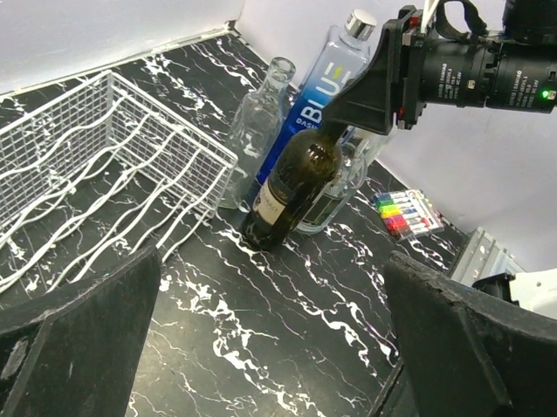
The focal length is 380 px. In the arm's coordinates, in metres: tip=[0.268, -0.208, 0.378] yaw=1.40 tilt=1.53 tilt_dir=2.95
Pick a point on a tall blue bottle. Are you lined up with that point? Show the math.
Tall blue bottle: pixel (342, 61)
Going straight down, the gripper lands at: (151, 409)
Error right in the image ≈ 0.130 m
Error up in the image ≈ 0.357 m
Image right, in the arm's axes = (cos(yaw), sin(yaw)) = (cos(1.40), sin(1.40)) = (0.170, 0.985)
Image up, in the arm's axes = (-sin(yaw), cos(yaw)) = (-0.985, 0.170)
Move = error right * image right + error up * image up = 0.130 * (0.170, 0.985) + 0.357 * (-0.985, 0.170) = (-0.330, 0.189) m
Goal = tip + move = (0.268, -0.208) + (-0.330, 0.189) = (-0.062, -0.019) m
Distance to move = sqrt((-0.330)^2 + 0.189^2) = 0.380 m
Lined up (within 0.02 m)? 0.380 >= 0.02, so no
